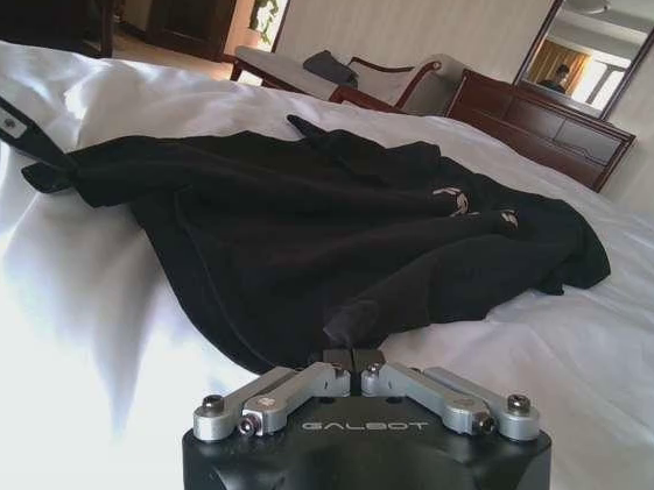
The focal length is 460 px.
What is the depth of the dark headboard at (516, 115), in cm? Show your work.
Real size ≈ 112.6 cm
Edge pixels: (459, 88), (617, 164)
Apparent size = √((617 - 459)² + (164 - 88)²) = 175 px
Distance = focal length × real size / apparent size = 460 × 112.6 / 175 = 296.0 cm
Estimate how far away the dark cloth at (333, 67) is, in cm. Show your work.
Real size ≈ 46.4 cm
Edge pixels: (309, 57), (356, 78)
Apparent size = √((356 - 309)² + (78 - 57)²) = 51 px
Distance = focal length × real size / apparent size = 460 × 46.4 / 51 = 418.5 cm
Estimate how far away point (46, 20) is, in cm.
292.7
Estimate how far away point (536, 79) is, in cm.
332.6
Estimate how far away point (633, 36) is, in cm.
296.2
